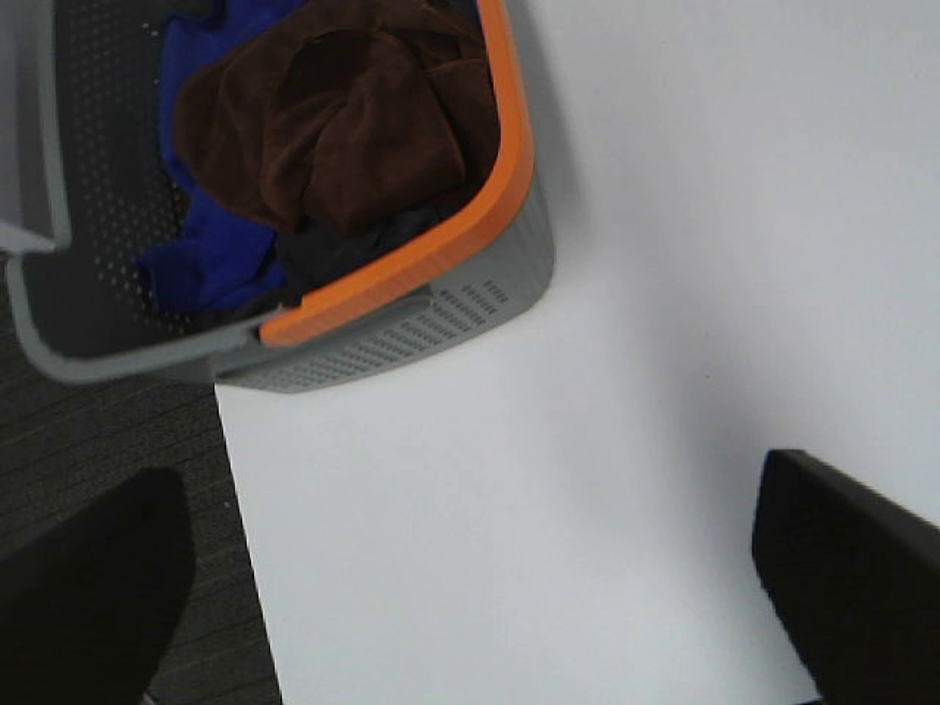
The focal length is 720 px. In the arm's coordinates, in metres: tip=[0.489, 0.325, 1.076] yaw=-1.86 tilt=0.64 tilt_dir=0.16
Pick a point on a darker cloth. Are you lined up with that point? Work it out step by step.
Darker cloth: pixel (364, 238)
Spot straight below the gripper: (625, 482)
Gap right in the image ≈ -0.142 m
Gap up in the image ≈ 0.141 m
Image right, in the arm's axes = (cos(yaw), sin(yaw)) = (cos(-1.86), sin(-1.86)) = (-0.285, -0.958)
Image up, in the arm's axes = (-sin(yaw), cos(yaw)) = (0.958, -0.285)
Move = gap right · image right + gap up · image up = -0.142 · (-0.285, -0.958) + 0.141 · (0.958, -0.285) = (0.176, 0.096) m
Target = tip + move = (0.489, 0.325) + (0.176, 0.096) = (0.665, 0.421) m
Length of the move = √(0.176² + 0.096²) = 0.200 m
Lined up (within 0.02 m)? 0.200 ≥ 0.02, so no
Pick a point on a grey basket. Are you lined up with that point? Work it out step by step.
Grey basket: pixel (510, 169)
Spot straight below the gripper: (625, 482)
Gap right in the image ≈ -0.027 m
Gap up in the image ≈ 0.127 m
Image right, in the arm's axes = (cos(yaw), sin(yaw)) = (cos(-1.86), sin(-1.86)) = (-0.285, -0.958)
Image up, in the arm's axes = (-sin(yaw), cos(yaw)) = (0.958, -0.285)
Move = gap right · image right + gap up · image up = -0.027 · (-0.285, -0.958) + 0.127 · (0.958, -0.285) = (0.129, -0.010) m
Target = tip + move = (0.489, 0.325) + (0.129, -0.010) = (0.618, 0.315) m
Length of the move = √(0.129² + (-0.010)²) = 0.129 m
Lined up (within 0.02 m)? 0.129 ≥ 0.02, so no
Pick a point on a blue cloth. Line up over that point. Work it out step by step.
Blue cloth: pixel (206, 272)
Spot straight below the gripper: (625, 482)
Gap right in the image ≈ -0.258 m
Gap up in the image ≈ 0.130 m
Image right, in the arm's axes = (cos(yaw), sin(yaw)) = (cos(-1.86), sin(-1.86)) = (-0.285, -0.958)
Image up, in the arm's axes = (-sin(yaw), cos(yaw)) = (0.958, -0.285)
Move = gap right · image right + gap up · image up = -0.258 · (-0.285, -0.958) + 0.130 · (0.958, -0.285) = (0.198, 0.210) m
Target = tip + move = (0.489, 0.325) + (0.198, 0.210) = (0.687, 0.535) m
Length of the move = √(0.198² + 0.210²) = 0.289 m
Already lined up (within 0.02 m)? 0.289 ≥ 0.02, so no
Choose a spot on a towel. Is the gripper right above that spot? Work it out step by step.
Towel: pixel (340, 125)
Spot straight below the gripper: (625, 482)
Gap right in the image ≈ -0.148 m
Gap up in the image ≈ 0.201 m
Image right, in the arm's axes = (cos(yaw), sin(yaw)) = (cos(-1.86), sin(-1.86)) = (-0.285, -0.958)
Image up, in the arm's axes = (-sin(yaw), cos(yaw)) = (0.958, -0.285)
Move = gap right · image right + gap up · image up = -0.148 · (-0.285, -0.958) + 0.201 · (0.958, -0.285) = (0.235, 0.084) m
Target = tip + move = (0.489, 0.325) + (0.235, 0.084) = (0.724, 0.409) m
Length of the move = √(0.235² + 0.084²) = 0.250 m
Lined up (within 0.02 m)? 0.250 ≥ 0.02, so no
